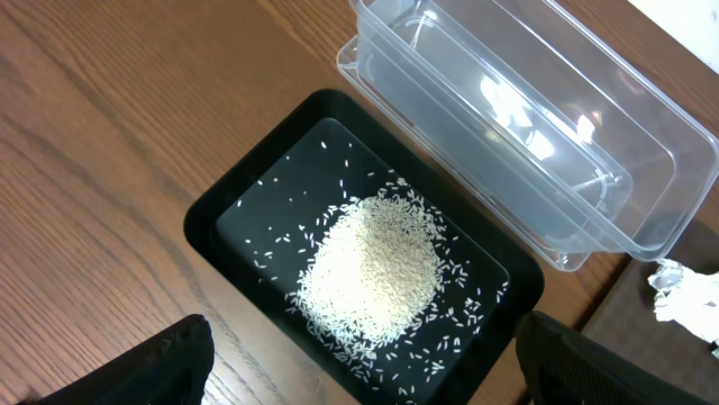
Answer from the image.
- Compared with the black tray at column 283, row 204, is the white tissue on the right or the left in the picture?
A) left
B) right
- B
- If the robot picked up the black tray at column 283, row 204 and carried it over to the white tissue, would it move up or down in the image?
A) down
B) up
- A
